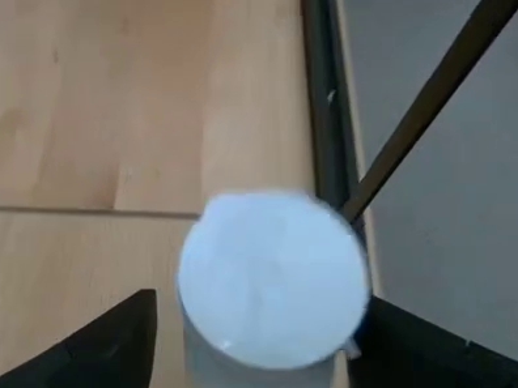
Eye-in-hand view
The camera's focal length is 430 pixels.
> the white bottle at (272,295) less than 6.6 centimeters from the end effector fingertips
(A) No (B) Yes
B
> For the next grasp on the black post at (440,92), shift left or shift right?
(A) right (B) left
A
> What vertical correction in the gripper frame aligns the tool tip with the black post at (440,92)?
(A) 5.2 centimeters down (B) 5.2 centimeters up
B
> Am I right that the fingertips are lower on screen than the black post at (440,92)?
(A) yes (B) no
A
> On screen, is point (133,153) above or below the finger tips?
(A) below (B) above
B
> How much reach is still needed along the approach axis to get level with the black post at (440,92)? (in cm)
1.4 centimeters.
